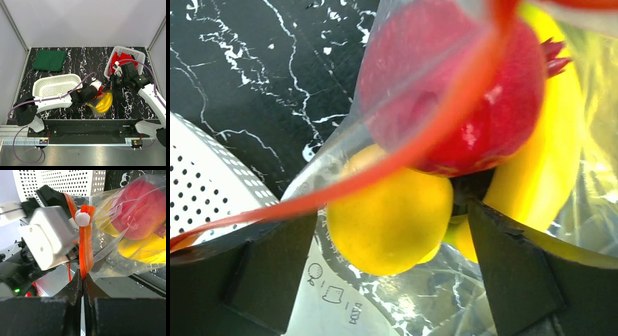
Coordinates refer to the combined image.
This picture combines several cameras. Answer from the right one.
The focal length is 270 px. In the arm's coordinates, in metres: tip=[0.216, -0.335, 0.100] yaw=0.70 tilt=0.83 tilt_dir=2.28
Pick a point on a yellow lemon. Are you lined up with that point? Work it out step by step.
Yellow lemon: at (387, 218)
Where the gripper would land if lowered straight down: (391, 206)
Gap right in the picture ≈ -0.002 m
Gap up in the picture ≈ -0.007 m
Picture right, in the arm's axes = (cos(yaw), sin(yaw)) = (cos(0.70), sin(0.70)) = (0.765, 0.644)
Picture up, in the arm's axes = (-sin(yaw), cos(yaw)) = (-0.644, 0.765)
Move = gap right · picture right + gap up · picture up = -0.002 · (0.765, 0.644) + (-0.007) · (-0.644, 0.765) = (0.003, -0.007) m
New position = tip + move = (0.216, -0.335) + (0.003, -0.007) = (0.219, -0.342) m
Length of the move = √(0.003² + (-0.007)²) = 0.008 m
Lined up (within 0.02 m)? 0.008 < 0.02, so yes
